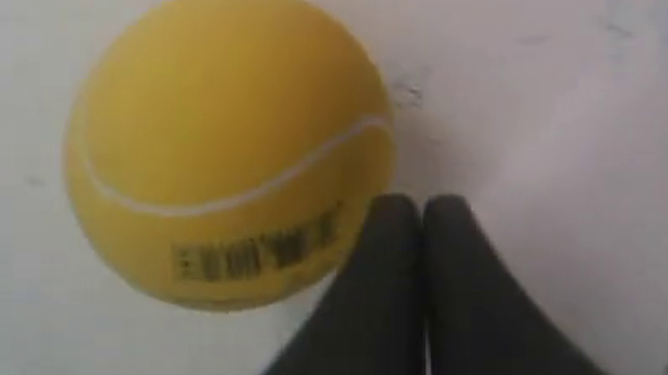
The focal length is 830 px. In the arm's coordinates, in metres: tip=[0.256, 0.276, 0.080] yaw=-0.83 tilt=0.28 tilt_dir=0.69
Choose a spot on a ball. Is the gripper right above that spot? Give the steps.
Ball: pixel (227, 153)
Spot straight below the gripper: (402, 197)
Offset right in the picture ≈ -0.027 m
Offset up in the picture ≈ 0.021 m
Picture right, in the arm's axes = (cos(yaw), sin(yaw)) = (cos(-0.83), sin(-0.83)) = (0.675, -0.738)
Picture up, in the arm's axes = (-sin(yaw), cos(yaw)) = (0.738, 0.675)
Move = offset right × picture right + offset up × picture up = -0.027 × (0.675, -0.738) + 0.021 × (0.738, 0.675) = (-0.003, 0.034) m
Goal = tip + move = (0.256, 0.276) + (-0.003, 0.034) = (0.253, 0.310) m
Length of the move = √((-0.003)² + 0.034²) = 0.034 m
Lined up (within 0.02 m)? 0.034 ≥ 0.02, so no
